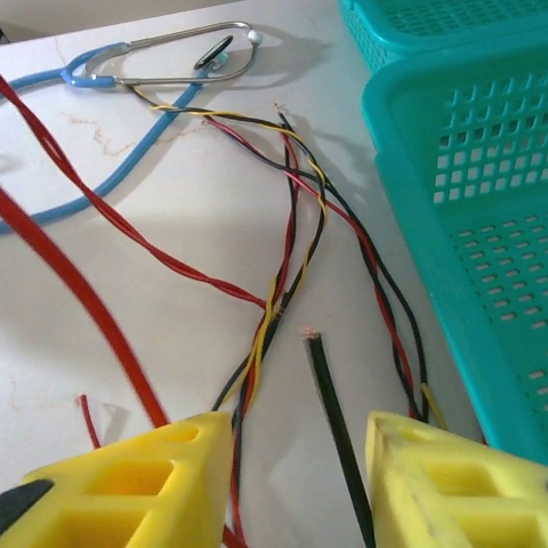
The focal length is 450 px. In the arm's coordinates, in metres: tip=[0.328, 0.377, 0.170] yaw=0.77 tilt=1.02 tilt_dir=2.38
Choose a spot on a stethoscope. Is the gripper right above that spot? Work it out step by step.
Stethoscope: pixel (212, 59)
Going straight down, the gripper lands at: (317, 501)
Gap right in the image ≈ -0.089 m
Gap up in the image ≈ 0.359 m
Image right, in the arm's axes = (cos(yaw), sin(yaw)) = (cos(0.77), sin(0.77)) = (0.718, 0.696)
Image up, in the arm's axes = (-sin(yaw), cos(yaw)) = (-0.696, 0.718)
Move = gap right · image right + gap up · image up = -0.089 · (0.718, 0.696) + 0.359 · (-0.696, 0.718) = (-0.314, 0.196) m
Goal = tip + move = (0.328, 0.377) + (-0.314, 0.196) = (0.014, 0.573) m
Length of the move = √((-0.314)² + 0.196²) = 0.370 m
Lined up (within 0.02 m)? 0.370 ≥ 0.02, so no
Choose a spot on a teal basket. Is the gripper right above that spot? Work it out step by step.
Teal basket: pixel (520, 153)
Going straight down, the gripper lands at: (317, 501)
Gap right in the image ≈ 0.131 m
Gap up in the image ≈ 0.191 m
Image right, in the arm's axes = (cos(yaw), sin(yaw)) = (cos(0.77), sin(0.77)) = (0.718, 0.696)
Image up, in the arm's axes = (-sin(yaw), cos(yaw)) = (-0.696, 0.718)
Move = gap right · image right + gap up · image up = 0.131 · (0.718, 0.696) + 0.191 · (-0.696, 0.718) = (-0.039, 0.228) m
Goal = tip + move = (0.328, 0.377) + (-0.039, 0.228) = (0.289, 0.605) m
Length of the move = √((-0.039)² + 0.228²) = 0.231 m
Lined up (within 0.02 m)? 0.231 ≥ 0.02, so no
